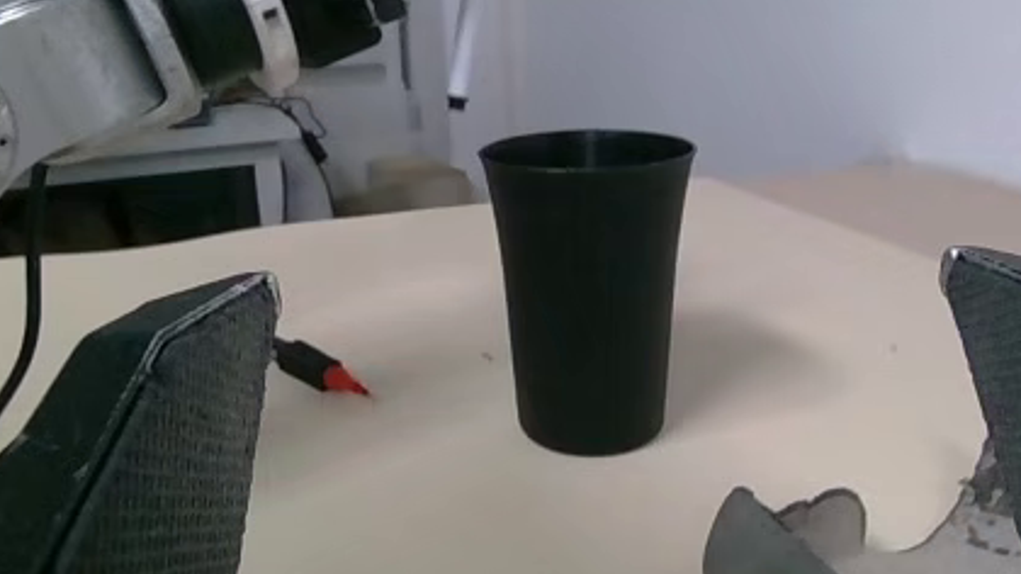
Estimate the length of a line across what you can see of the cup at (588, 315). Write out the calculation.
Real size ≈ 13.3 cm
Opposite edges: (588, 132), (588, 456)
Size in the image = 456 − 132 = 324 px
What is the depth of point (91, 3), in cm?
29.6
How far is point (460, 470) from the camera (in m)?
0.366
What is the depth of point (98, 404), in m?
0.068
